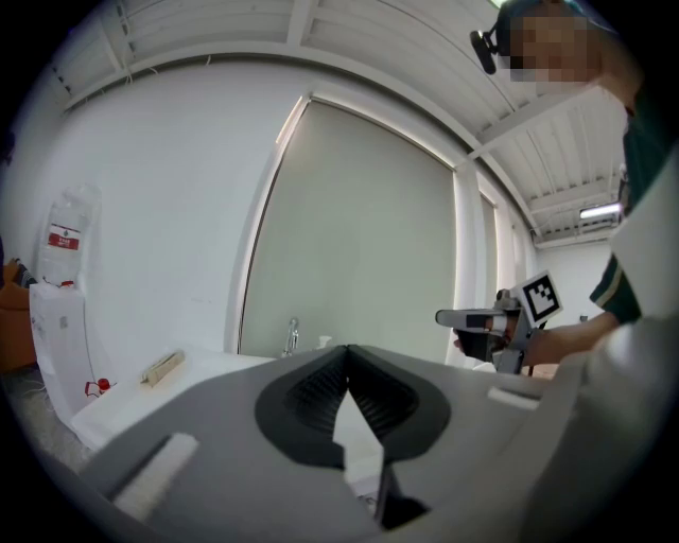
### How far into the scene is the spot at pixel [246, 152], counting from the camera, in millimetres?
580 millimetres

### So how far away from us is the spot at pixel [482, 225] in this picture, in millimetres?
1203 millimetres

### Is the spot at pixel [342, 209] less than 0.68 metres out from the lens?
no

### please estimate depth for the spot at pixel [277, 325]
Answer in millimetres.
736 millimetres

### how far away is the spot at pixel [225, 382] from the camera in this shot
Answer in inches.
2.2 inches

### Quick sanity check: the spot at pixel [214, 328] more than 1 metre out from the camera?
no

